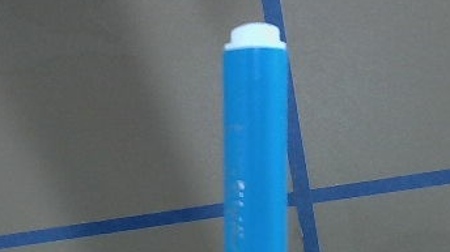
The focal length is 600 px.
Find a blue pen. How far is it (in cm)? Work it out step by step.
Location: (257, 51)
Opposite edges: (225, 233), (285, 233)
Size in the image = 285 - 225 = 60 px
Actual size ~ 1.3 cm
Depth = focal length * actual size / size in the image = 600 * 1.3 / 60 = 13.0 cm
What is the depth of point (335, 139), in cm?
35.9
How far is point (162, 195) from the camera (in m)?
0.381
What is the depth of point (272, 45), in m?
0.119
